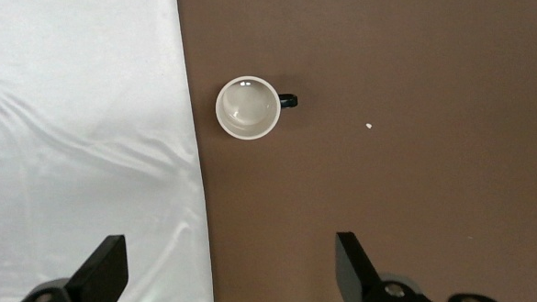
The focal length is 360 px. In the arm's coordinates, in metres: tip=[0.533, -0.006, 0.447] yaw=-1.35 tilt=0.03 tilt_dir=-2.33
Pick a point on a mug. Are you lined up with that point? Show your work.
Mug: pixel (249, 107)
Where the gripper would land: (242, 108)
Offset right in the image ≈ 0.011 m
Offset up in the image ≈ 0.001 m
Image right, in the arm's axes = (cos(yaw), sin(yaw)) = (cos(-1.35), sin(-1.35)) = (0.219, -0.976)
Image up, in the arm's axes = (-sin(yaw), cos(yaw)) = (0.976, 0.219)
Move = offset right × image right + offset up × image up = 0.011 × (0.219, -0.976) + 0.001 × (0.976, 0.219) = (0.003, -0.011) m
New position = tip + move = (0.533, -0.006) + (0.003, -0.011) = (0.536, -0.017) m
Distance to move = √(0.003² + (-0.011)²) = 0.011 m
Lined up (within 0.02 m)? 0.011 < 0.02, so yes
